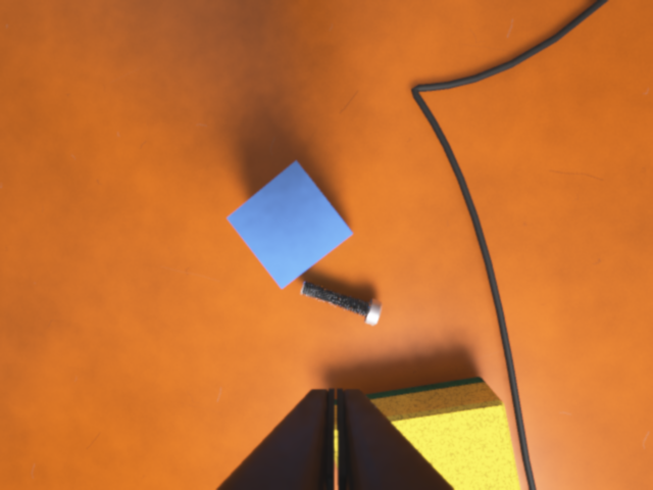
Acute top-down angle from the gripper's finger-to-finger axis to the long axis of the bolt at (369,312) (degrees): 19
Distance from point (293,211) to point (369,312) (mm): 77
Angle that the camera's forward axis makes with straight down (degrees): 6
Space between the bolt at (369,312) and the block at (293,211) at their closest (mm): 5
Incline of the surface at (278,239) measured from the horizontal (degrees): 0
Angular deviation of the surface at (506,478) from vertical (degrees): 90
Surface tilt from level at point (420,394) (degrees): 88
